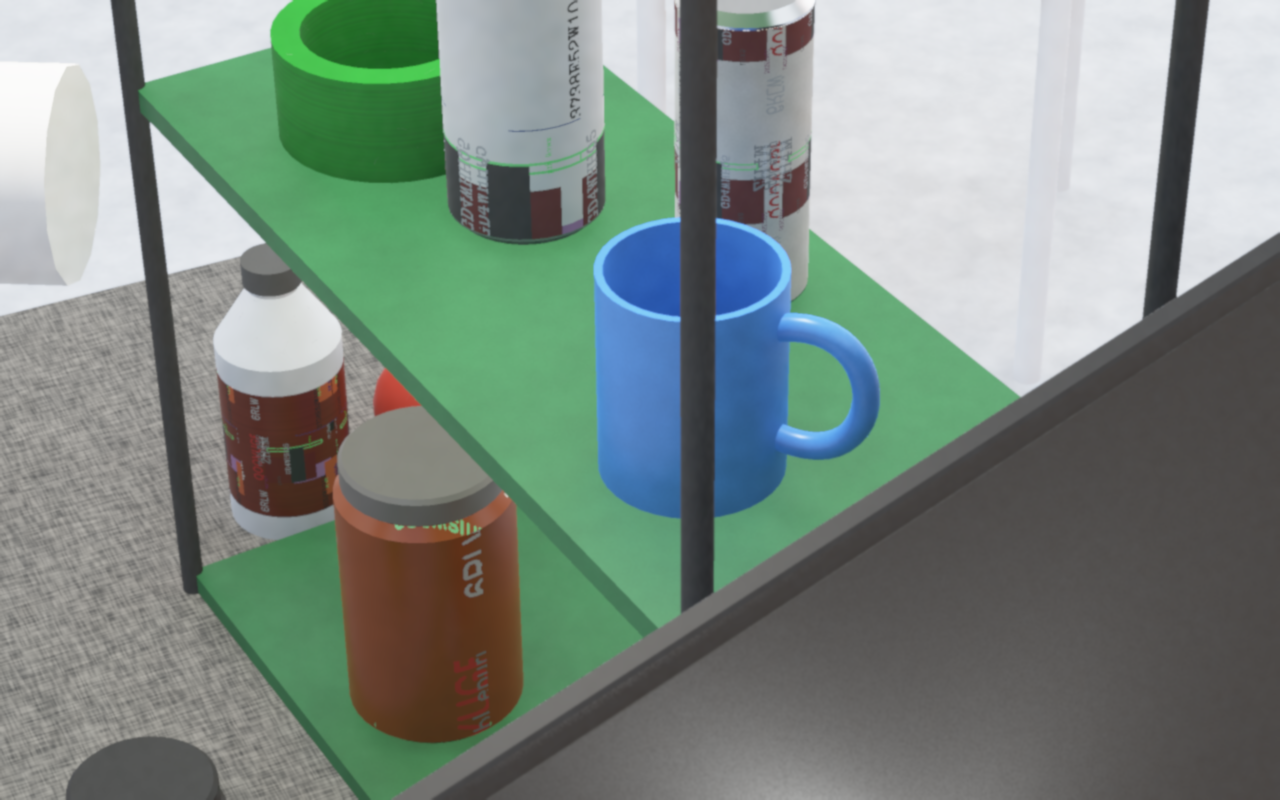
The bottle located at [280, 400] lies at roughly 1.5 metres from the camera.
The point at [451, 557] sits 1.3 metres from the camera.
The distance between the lens and the jar located at [426, 582] is 1.3 metres.
Between the mug located at [740, 369] and the point at [520, 517], the one lying at greater depth is the point at [520, 517].
The distance from the bottle located at [280, 400] to the mug located at [740, 369] is 0.5 metres.
Between the point at [1215, 694] and the point at [486, 693], the more distant from the lens is the point at [486, 693].
From the viewpoint of this photo, the point at [332, 467] is 1.5 metres away.
